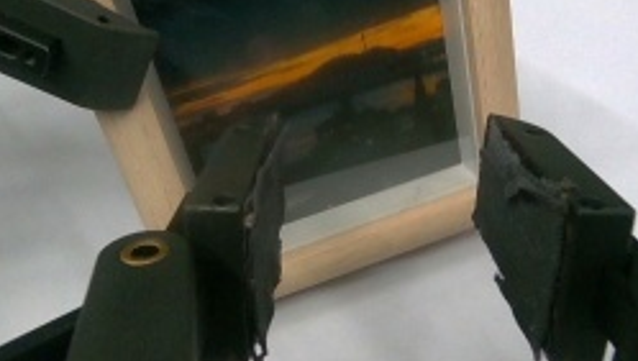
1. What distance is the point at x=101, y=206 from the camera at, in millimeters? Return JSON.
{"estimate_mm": 228}
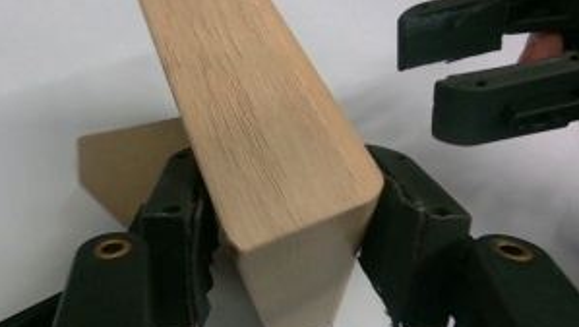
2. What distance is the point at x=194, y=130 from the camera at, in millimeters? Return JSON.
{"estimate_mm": 81}
